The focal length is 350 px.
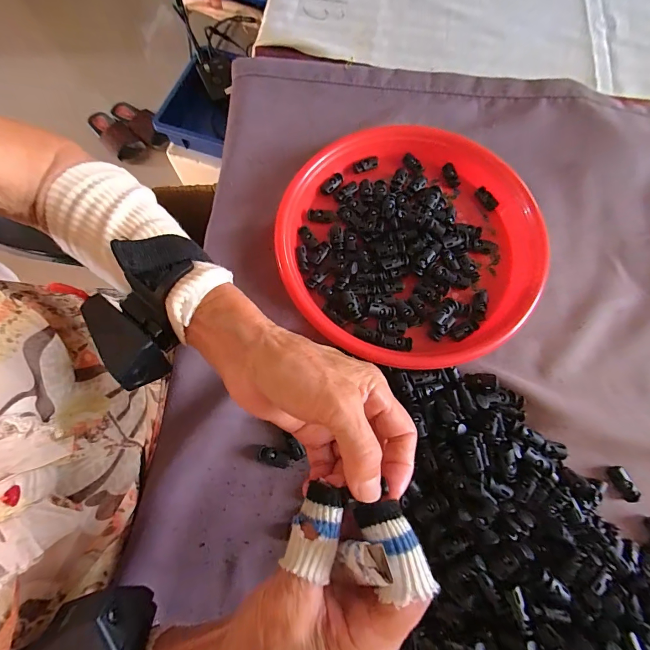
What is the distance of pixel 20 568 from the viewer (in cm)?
19.0

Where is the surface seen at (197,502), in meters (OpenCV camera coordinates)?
(-0.107, 0.150, 0.298)

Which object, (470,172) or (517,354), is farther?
(470,172)

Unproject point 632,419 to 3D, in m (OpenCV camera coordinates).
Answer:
(0.270, 0.083, 0.310)

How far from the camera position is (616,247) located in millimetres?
360

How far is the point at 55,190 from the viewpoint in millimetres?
229

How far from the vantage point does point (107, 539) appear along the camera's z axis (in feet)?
0.872

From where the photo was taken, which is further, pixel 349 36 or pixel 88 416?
pixel 349 36

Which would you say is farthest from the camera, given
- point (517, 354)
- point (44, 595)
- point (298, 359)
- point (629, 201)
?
point (629, 201)

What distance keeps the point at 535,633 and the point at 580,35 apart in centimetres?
64.3

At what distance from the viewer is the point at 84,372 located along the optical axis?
0.893 feet

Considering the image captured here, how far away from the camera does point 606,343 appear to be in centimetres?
33.5

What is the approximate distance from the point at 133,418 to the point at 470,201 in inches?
15.40

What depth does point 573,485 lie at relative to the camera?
0.938 ft

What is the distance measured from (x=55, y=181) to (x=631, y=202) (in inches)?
20.35

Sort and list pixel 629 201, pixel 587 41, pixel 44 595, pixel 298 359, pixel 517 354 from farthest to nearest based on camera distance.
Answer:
pixel 587 41 → pixel 629 201 → pixel 517 354 → pixel 44 595 → pixel 298 359

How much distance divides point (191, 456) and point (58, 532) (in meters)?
0.100

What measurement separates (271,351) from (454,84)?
427 mm

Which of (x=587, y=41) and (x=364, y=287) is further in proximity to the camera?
(x=587, y=41)

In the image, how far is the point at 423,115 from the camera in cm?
41.3

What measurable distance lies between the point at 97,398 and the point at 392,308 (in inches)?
10.13

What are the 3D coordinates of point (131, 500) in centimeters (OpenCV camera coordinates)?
(-15.5, 14.1, 28.3)

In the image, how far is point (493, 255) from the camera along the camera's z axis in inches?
14.05
